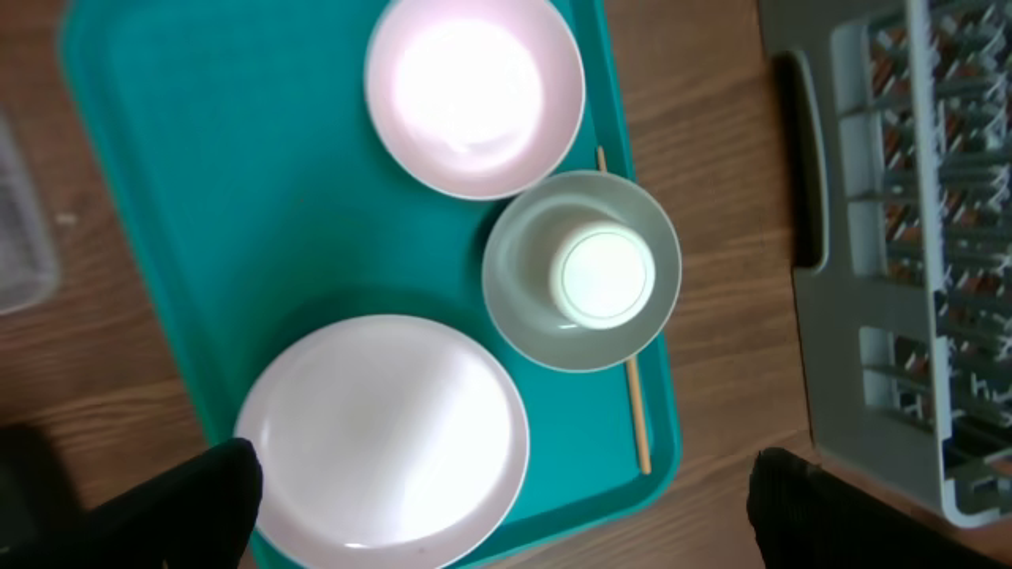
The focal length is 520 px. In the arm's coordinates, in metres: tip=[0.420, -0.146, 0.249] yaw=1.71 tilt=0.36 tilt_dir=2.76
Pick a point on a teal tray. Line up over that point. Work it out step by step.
Teal tray: pixel (293, 237)
Where the gripper would land: (435, 283)
Offset right in the picture ~ -0.088 m
Offset up in the picture ~ 0.029 m
Picture right, in the arm's axes = (cos(yaw), sin(yaw)) = (cos(1.71), sin(1.71)) = (-0.139, 0.990)
Picture up, in the arm's axes = (-sin(yaw), cos(yaw)) = (-0.990, -0.139)
Move = offset right * picture right + offset up * picture up = -0.088 * (-0.139, 0.990) + 0.029 * (-0.990, -0.139) = (-0.016, -0.091) m
New position = tip + move = (0.420, -0.146) + (-0.016, -0.091) = (0.404, -0.237) m
Length of the move = sqrt((-0.016)**2 + (-0.091)**2) = 0.092 m
Lined up before the move (within 0.02 m)? 0.092 >= 0.02, so no
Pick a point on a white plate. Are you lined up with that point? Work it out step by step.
White plate: pixel (385, 418)
Where the gripper would land: (435, 283)
Offset right in the picture ~ -0.035 m
Offset up in the picture ~ -0.091 m
Picture right, in the arm's axes = (cos(yaw), sin(yaw)) = (cos(1.71), sin(1.71)) = (-0.139, 0.990)
Picture up, in the arm's axes = (-sin(yaw), cos(yaw)) = (-0.990, -0.139)
Move = offset right * picture right + offset up * picture up = -0.035 * (-0.139, 0.990) + (-0.091) * (-0.990, -0.139) = (0.095, -0.022) m
New position = tip + move = (0.420, -0.146) + (0.095, -0.022) = (0.515, -0.168) m
Length of the move = sqrt(0.095**2 + (-0.022)**2) = 0.098 m
Lined up (within 0.02 m)? 0.098 >= 0.02, so no
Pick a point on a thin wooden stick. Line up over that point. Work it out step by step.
Thin wooden stick: pixel (641, 424)
Where the gripper would land: (435, 283)
Offset right in the picture ~ 0.150 m
Offset up in the picture ~ -0.107 m
Picture right, in the arm's axes = (cos(yaw), sin(yaw)) = (cos(1.71), sin(1.71)) = (-0.139, 0.990)
Picture up, in the arm's axes = (-sin(yaw), cos(yaw)) = (-0.990, -0.139)
Move = offset right * picture right + offset up * picture up = 0.150 * (-0.139, 0.990) + (-0.107) * (-0.990, -0.139) = (0.085, 0.163) m
New position = tip + move = (0.420, -0.146) + (0.085, 0.163) = (0.505, 0.017) m
Length of the move = sqrt(0.085**2 + 0.163**2) = 0.184 m
Lined up before the move (within 0.02 m)? 0.184 >= 0.02, so no
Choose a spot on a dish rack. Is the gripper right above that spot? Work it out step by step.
Dish rack: pixel (894, 65)
Where the gripper would land: (435, 283)
Offset right in the picture ~ 0.245 m
Offset up in the picture ~ 0.130 m
Picture right, in the arm's axes = (cos(yaw), sin(yaw)) = (cos(1.71), sin(1.71)) = (-0.139, 0.990)
Picture up, in the arm's axes = (-sin(yaw), cos(yaw)) = (-0.990, -0.139)
Move = offset right * picture right + offset up * picture up = 0.245 * (-0.139, 0.990) + 0.130 * (-0.990, -0.139) = (-0.163, 0.224) m
New position = tip + move = (0.420, -0.146) + (-0.163, 0.224) = (0.257, 0.078) m
Length of the move = sqrt((-0.163)**2 + 0.224**2) = 0.277 m
Lined up (within 0.02 m)? 0.277 >= 0.02, so no
